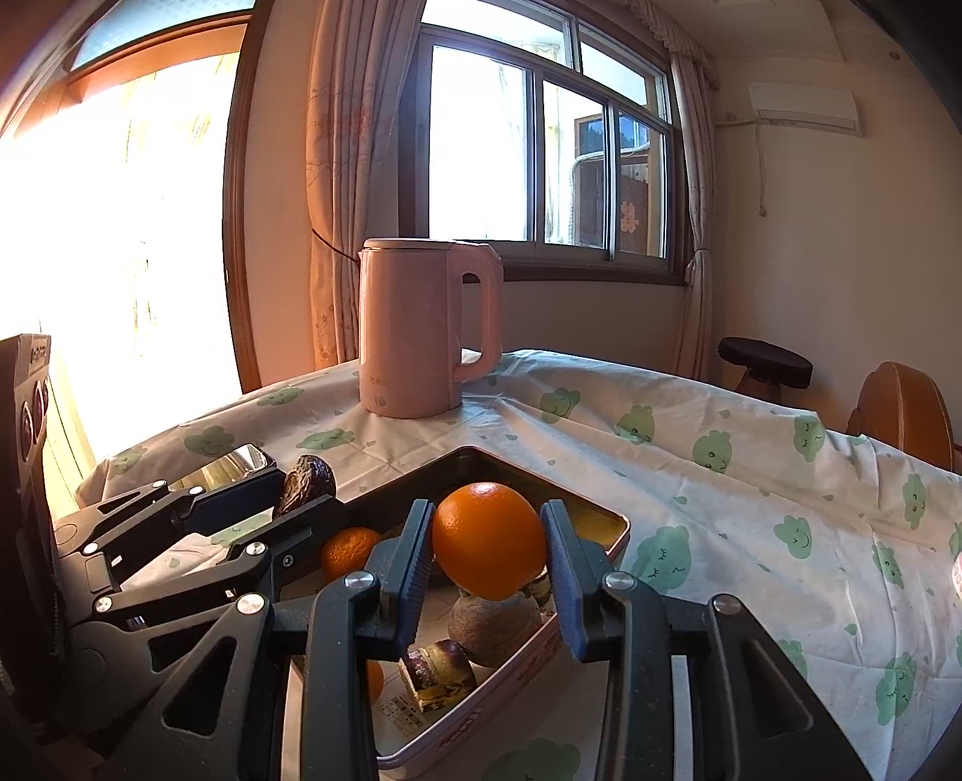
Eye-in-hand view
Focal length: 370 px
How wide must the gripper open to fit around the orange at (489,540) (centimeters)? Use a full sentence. A gripper closing on the orange at (489,540) needs an opening of about 3.4 cm.
